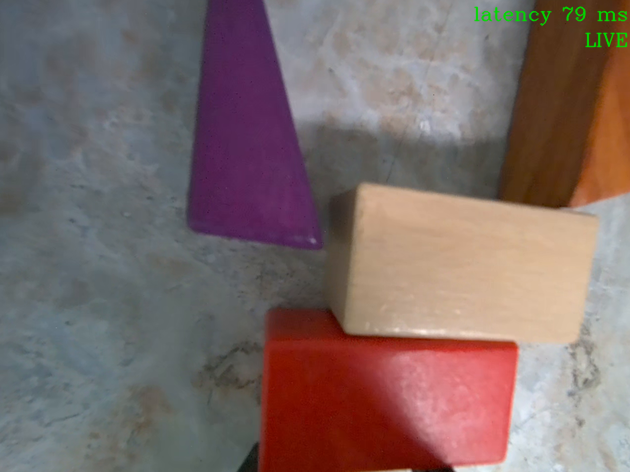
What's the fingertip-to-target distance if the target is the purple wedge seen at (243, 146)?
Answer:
81 mm.
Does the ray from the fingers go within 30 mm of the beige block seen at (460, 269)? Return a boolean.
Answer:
False
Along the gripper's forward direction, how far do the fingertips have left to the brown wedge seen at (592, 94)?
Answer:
21 mm.
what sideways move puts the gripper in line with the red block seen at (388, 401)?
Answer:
Right 10 mm.
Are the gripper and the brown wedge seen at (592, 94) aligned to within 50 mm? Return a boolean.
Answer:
False
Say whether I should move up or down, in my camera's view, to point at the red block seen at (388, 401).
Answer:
Up.
